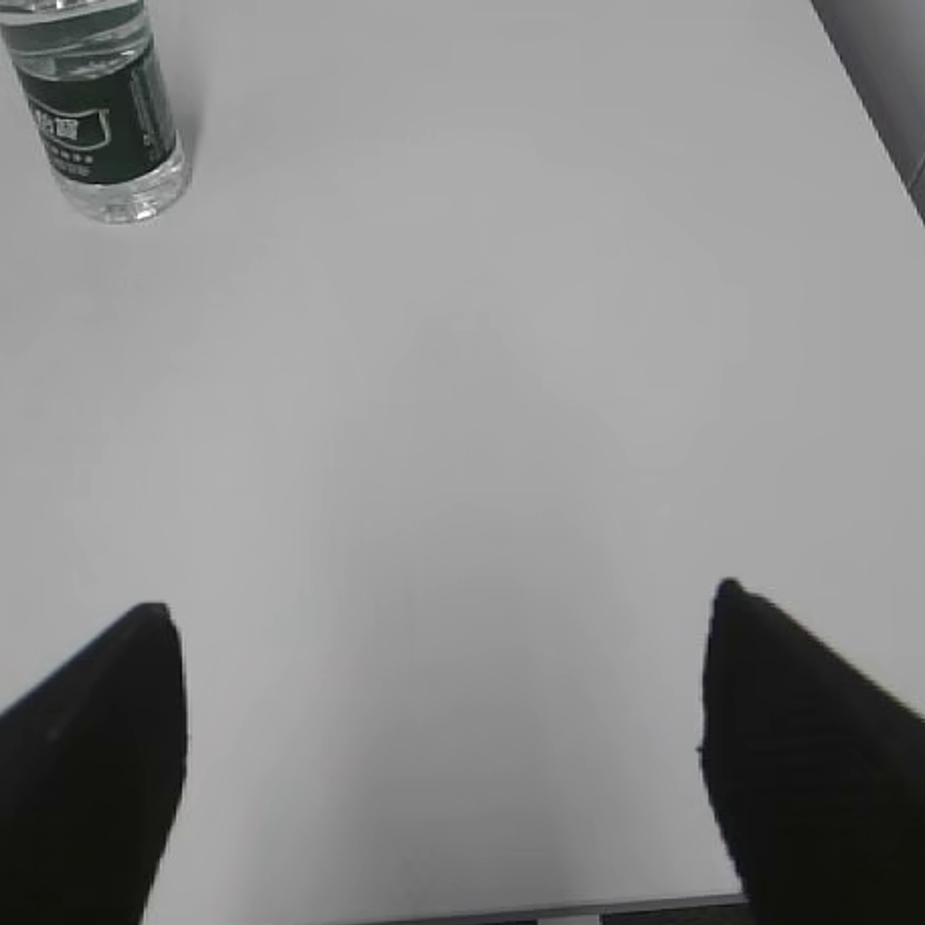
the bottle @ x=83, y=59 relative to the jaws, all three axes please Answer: left 13.8 cm / up 4.9 cm / forward 33.3 cm
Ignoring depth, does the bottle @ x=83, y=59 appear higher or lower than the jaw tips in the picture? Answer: higher
